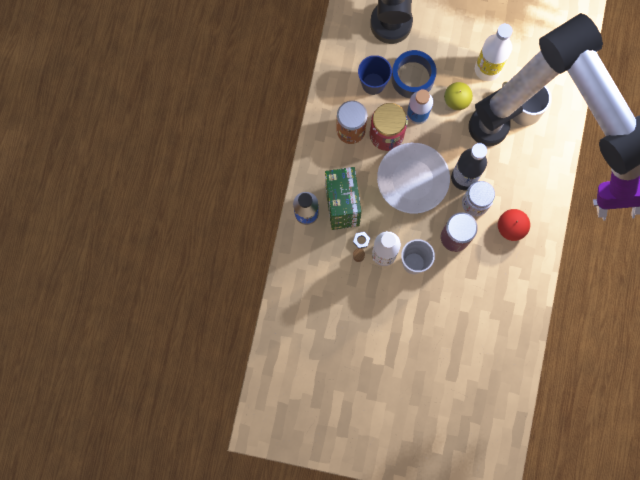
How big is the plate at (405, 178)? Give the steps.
Actual span ≈ 16.1 cm
Edge pixels: (377, 178), (449, 178)
Span in pixels = 449 - 377 = 72 px
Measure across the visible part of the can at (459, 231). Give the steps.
Actual span ≈ 6.5 cm
Edge pixels: (446, 223), (471, 240)
Span in pixels = √((471 - 446)² + (240 - 223)²) = 30 px
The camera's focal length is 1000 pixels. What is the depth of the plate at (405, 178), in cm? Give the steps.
Distance from the camera = focal length × actual span / span in pixels = 1000 × 16.1 / 72 = 223.6 cm
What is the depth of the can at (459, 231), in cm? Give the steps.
Distance from the camera = focal length × actual span / span in pixels = 1000 × 6.5 / 30 = 216.7 cm
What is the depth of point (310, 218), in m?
2.169
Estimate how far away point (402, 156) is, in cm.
224.8
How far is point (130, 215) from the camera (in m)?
3.096
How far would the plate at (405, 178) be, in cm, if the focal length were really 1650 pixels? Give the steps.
Distance from the camera = focal length × actual span / span in pixels = 1650 × 16.1 / 72 = 369.0 cm
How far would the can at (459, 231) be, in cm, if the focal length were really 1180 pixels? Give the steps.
Distance from the camera = focal length × actual span / span in pixels = 1180 × 6.5 / 30 = 255.7 cm
